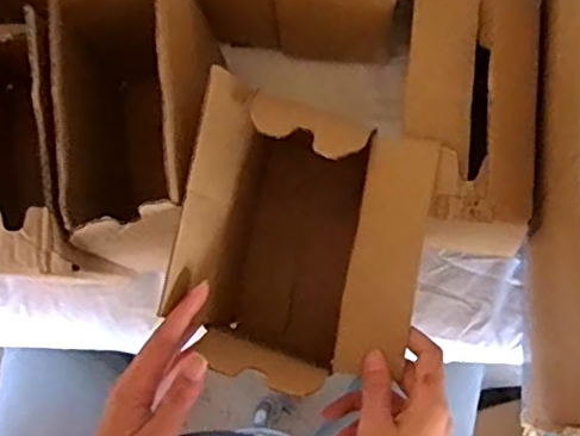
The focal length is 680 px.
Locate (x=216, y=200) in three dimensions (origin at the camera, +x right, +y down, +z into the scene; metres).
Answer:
(-0.048, -0.011, 0.462)

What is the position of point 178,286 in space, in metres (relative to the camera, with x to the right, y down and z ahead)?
(-0.071, 0.045, 0.443)

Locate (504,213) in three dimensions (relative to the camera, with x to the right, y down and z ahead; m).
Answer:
(0.146, -0.003, 0.452)

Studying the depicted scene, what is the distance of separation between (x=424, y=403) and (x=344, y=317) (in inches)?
3.18

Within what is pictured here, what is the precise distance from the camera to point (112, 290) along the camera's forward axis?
0.595 m

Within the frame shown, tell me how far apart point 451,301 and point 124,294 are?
28.2cm

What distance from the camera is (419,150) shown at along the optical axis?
0.471m

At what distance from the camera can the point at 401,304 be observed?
456 mm

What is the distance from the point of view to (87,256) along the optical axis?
495 millimetres

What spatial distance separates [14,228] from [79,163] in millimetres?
157

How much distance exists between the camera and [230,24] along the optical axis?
0.614 metres

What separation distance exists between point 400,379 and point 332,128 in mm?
175

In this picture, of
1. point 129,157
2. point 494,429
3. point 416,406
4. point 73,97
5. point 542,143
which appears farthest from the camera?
point 494,429

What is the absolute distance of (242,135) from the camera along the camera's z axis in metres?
0.478

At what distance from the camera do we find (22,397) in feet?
2.257

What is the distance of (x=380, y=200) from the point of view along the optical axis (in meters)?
0.472

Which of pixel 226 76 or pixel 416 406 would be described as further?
pixel 226 76

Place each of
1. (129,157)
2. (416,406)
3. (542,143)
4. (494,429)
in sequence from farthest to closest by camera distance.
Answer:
1. (494,429)
2. (129,157)
3. (542,143)
4. (416,406)

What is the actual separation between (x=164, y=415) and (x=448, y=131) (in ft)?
0.876

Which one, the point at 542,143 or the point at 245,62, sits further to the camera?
the point at 245,62

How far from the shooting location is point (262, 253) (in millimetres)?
593

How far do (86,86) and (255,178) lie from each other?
158 millimetres

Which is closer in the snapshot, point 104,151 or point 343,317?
point 343,317
